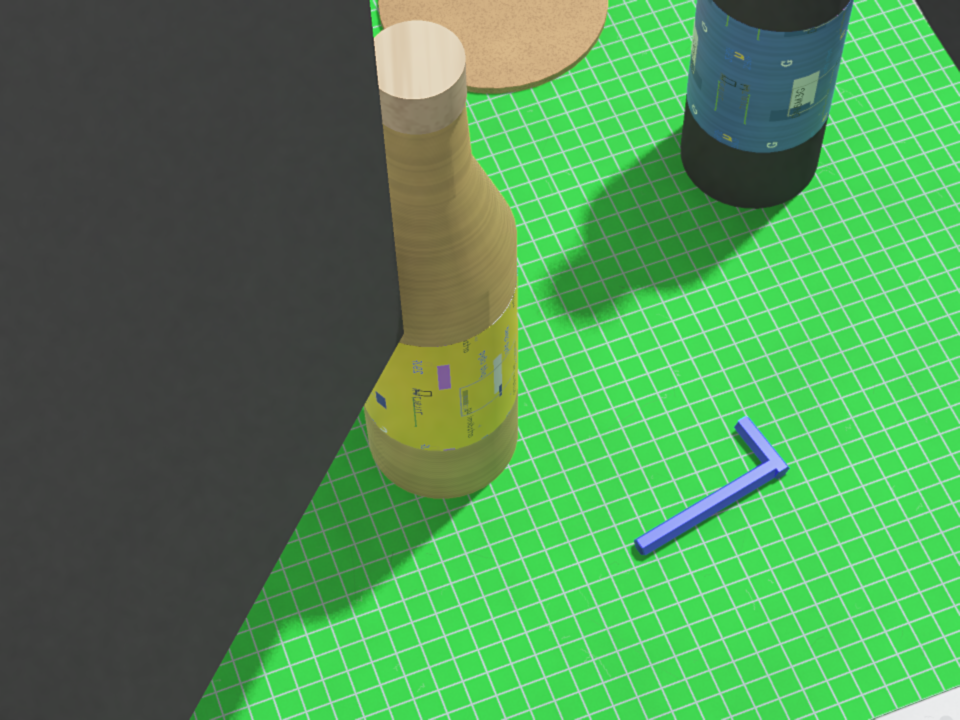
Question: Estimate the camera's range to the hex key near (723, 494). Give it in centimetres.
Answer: That's 75.2 centimeters.

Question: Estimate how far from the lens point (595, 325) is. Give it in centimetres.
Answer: Estimated at 80.0 centimeters.

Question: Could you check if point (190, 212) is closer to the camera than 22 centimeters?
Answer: No

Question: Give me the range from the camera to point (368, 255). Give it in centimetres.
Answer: That's 58.8 centimeters.

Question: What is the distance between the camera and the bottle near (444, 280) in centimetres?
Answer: I'd say 63.5 centimeters.

